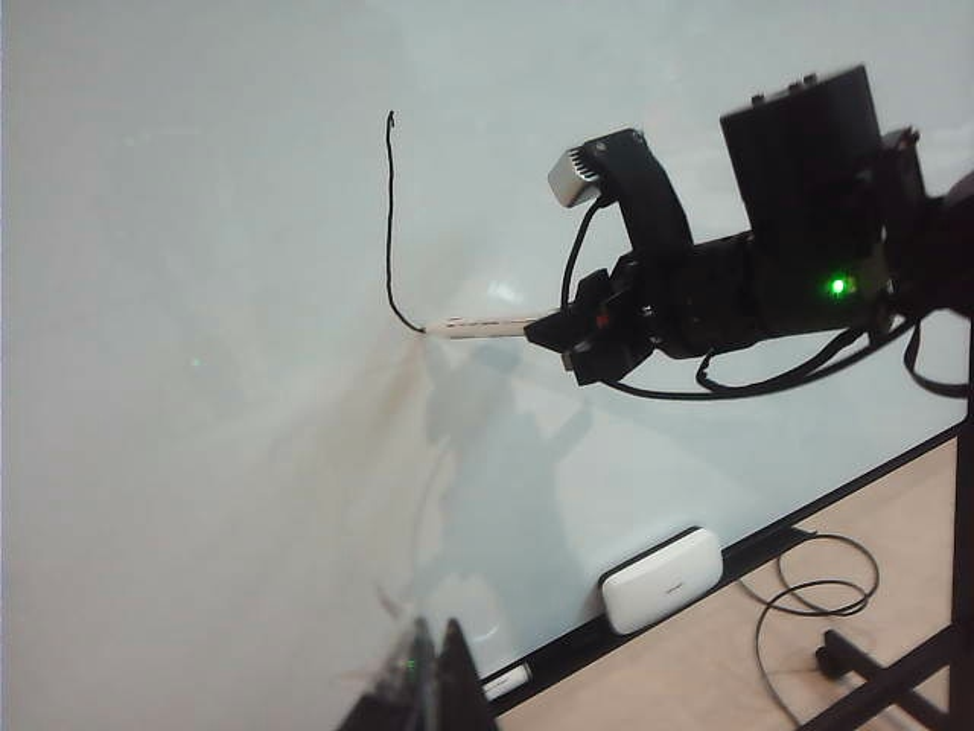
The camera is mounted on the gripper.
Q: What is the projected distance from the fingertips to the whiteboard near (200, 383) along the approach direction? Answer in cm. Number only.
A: 34
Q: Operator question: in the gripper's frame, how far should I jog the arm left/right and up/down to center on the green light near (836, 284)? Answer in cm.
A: right 15 and down 3
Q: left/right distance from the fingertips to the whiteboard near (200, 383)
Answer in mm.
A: left 197
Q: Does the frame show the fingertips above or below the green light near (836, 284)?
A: below
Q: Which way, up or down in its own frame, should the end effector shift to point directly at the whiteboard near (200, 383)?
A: down
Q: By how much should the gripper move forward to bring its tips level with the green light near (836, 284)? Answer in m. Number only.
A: 0.21
